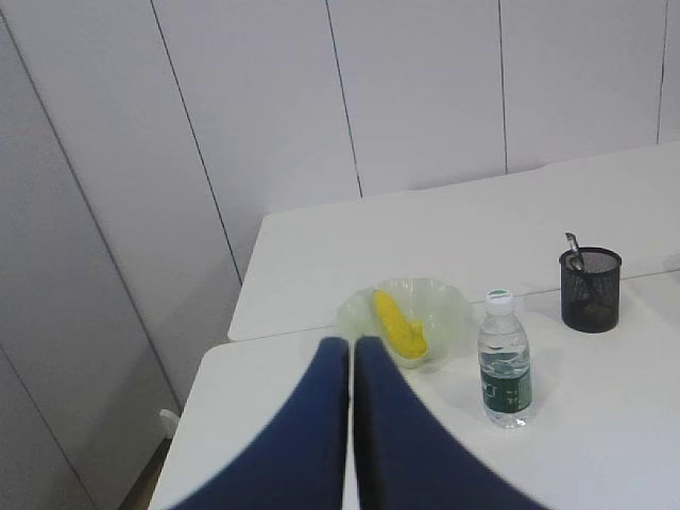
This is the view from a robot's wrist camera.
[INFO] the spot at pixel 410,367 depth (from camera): 77.4 cm
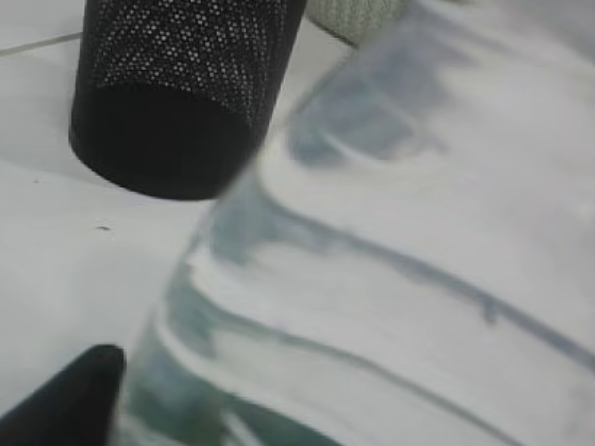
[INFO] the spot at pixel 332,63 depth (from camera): 42.5 cm
